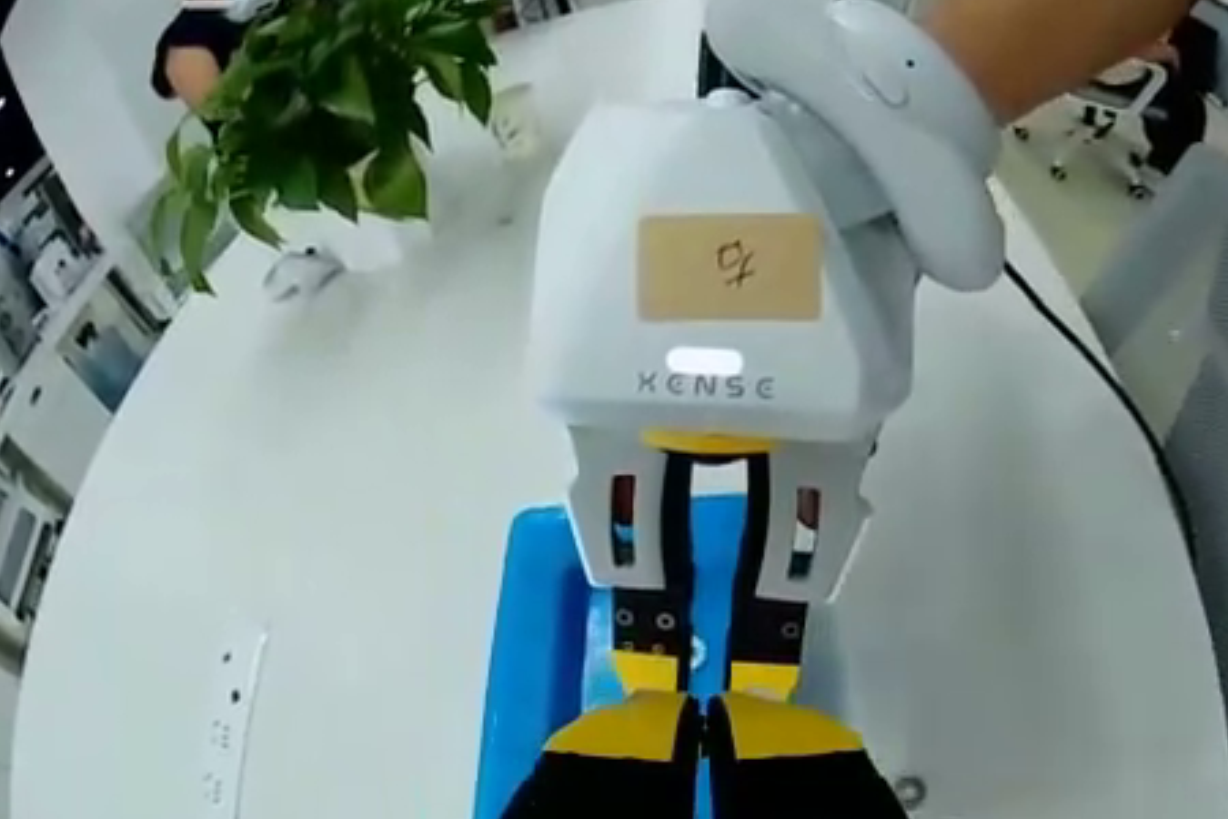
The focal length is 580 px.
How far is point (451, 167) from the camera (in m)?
0.66
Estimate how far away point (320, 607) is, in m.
0.30
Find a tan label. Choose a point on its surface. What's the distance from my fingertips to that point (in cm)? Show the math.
Where the fingertips would meet: pixel (717, 705), depth ≈ 11.6 cm
Tan label: pixel (738, 266), depth ≈ 7.9 cm
Forward = object depth - fingertip depth = 7.9 - 11.6 = -3.7 cm
Right of the fingertips ≈ 0.2 cm
Down from the fingertips ≈ -8.2 cm
Straight-line distance = √(forward² + right² + down²) = √((-3.7)² + 0.2² + (-8.2)²) = 9.0 cm
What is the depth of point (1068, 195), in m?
1.61
